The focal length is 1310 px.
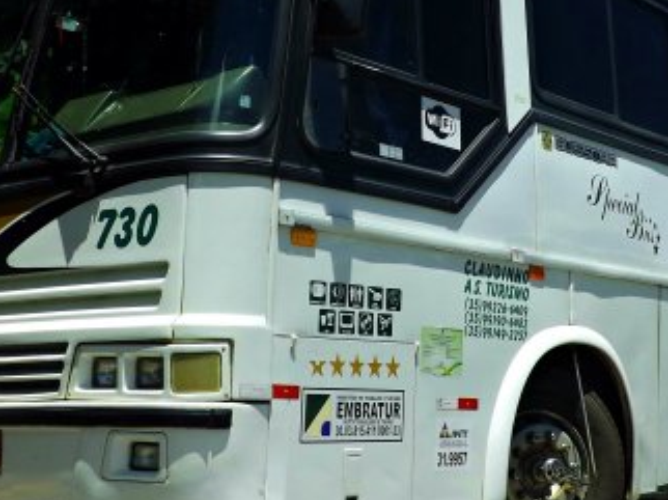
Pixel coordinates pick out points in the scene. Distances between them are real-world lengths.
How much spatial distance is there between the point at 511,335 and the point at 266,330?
5.43 ft

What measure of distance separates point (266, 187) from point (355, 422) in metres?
1.07

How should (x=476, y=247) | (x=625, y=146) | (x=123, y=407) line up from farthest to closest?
(x=625, y=146) → (x=476, y=247) → (x=123, y=407)

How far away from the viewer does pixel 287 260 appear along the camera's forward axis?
5.32 m

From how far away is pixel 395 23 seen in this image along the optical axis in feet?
19.6

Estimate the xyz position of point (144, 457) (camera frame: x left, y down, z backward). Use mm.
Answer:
(733, 805, -5232)

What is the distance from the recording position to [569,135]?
692 centimetres

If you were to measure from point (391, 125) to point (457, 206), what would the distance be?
0.55 m

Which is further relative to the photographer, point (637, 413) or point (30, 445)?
point (637, 413)

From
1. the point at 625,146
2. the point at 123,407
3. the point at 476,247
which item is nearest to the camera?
the point at 123,407

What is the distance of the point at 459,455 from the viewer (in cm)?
601

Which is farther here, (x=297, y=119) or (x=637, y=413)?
(x=637, y=413)

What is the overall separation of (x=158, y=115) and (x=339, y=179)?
0.80m

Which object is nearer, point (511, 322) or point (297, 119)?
point (297, 119)

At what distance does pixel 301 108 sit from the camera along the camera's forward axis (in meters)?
5.44

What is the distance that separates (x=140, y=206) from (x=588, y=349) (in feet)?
9.05

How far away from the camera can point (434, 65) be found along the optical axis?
614cm

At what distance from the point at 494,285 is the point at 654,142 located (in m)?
1.94

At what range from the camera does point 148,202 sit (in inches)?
212

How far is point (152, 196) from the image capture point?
17.7ft

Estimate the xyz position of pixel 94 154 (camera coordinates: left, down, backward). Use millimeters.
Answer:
(1005, -405, -5612)

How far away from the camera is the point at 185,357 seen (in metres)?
5.17

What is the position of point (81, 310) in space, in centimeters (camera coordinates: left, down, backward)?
(105, 25, -560)
